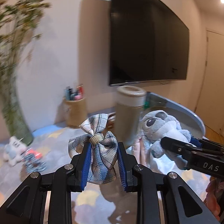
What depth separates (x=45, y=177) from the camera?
0.061 m

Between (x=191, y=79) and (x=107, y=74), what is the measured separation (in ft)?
5.292

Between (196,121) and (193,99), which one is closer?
(196,121)

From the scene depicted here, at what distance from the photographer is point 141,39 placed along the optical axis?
1.418 feet

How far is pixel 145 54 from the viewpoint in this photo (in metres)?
0.481

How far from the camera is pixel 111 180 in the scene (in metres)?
0.104

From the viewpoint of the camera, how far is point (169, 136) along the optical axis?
15.9 centimetres

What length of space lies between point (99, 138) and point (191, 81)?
1.912 meters

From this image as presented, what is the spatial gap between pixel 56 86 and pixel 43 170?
307mm

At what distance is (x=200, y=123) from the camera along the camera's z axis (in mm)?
444

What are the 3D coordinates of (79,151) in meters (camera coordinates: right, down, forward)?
(-0.037, 0.045, 0.122)

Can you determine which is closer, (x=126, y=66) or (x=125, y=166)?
(x=125, y=166)

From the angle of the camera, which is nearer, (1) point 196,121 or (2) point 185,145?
(2) point 185,145

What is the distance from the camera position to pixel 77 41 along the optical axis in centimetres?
36.9

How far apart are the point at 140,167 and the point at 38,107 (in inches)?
17.28

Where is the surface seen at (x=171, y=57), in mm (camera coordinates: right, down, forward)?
(406, -370, 633)

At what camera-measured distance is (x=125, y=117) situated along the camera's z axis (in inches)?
10.39
